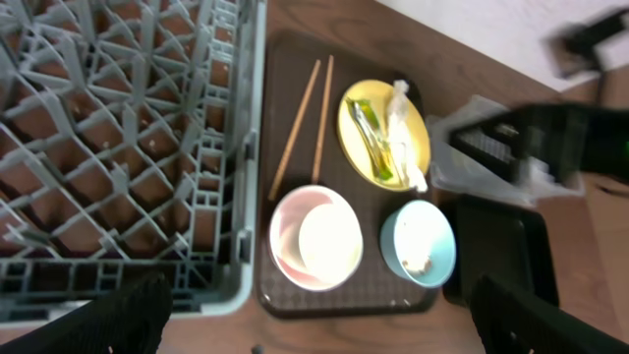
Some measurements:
Would moving right or moving left take the gripper toward the light blue bowl at (x=418, y=212)? -> right
Straight-line from the fingertips, is the black tray at (x=374, y=293) at most 65 centimetres away? Write 1 for yes and 0 for no. -> 1
In this photo, which way must the light blue bowl at (x=418, y=212) travel vertically to reach the black tray at (x=374, y=293): up or down? -> down
